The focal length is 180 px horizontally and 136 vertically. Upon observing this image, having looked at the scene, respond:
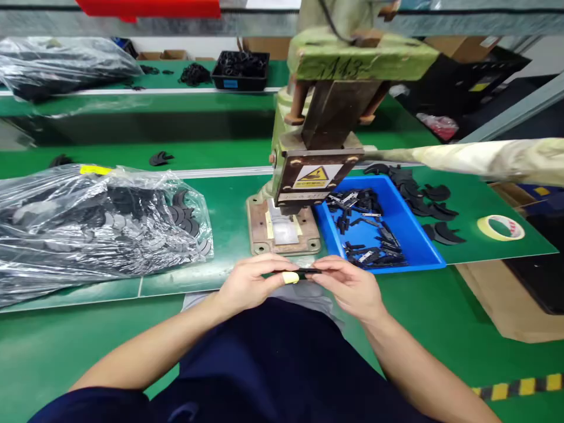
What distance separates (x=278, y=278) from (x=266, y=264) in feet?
0.13

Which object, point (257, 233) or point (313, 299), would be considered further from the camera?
point (313, 299)

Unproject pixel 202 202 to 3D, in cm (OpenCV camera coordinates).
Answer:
(-21.8, -3.1, 47.9)

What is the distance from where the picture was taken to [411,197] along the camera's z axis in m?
0.57

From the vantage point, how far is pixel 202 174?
18.68 inches

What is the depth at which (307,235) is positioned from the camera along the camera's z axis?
0.43 meters

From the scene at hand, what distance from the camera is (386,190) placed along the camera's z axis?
1.656ft

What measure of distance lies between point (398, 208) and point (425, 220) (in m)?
0.12

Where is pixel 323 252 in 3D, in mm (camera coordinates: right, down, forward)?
(100, 133, 463)

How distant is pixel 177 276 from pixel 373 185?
0.58 m

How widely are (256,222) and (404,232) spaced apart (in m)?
0.35

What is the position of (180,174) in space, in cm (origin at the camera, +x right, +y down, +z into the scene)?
(-26.6, -12.9, 45.2)

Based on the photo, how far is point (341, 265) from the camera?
0.28 meters

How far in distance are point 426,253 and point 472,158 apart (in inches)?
14.61

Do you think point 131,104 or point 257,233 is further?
point 131,104

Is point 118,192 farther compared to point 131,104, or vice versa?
point 131,104

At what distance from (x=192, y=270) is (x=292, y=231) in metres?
0.25

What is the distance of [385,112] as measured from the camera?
0.77 metres

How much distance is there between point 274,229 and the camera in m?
0.41

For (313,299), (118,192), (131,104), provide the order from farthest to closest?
(131,104)
(313,299)
(118,192)

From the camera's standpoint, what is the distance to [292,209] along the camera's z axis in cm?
33.6

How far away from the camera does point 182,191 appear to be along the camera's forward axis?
1.593ft

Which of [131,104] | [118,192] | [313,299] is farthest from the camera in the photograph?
[131,104]
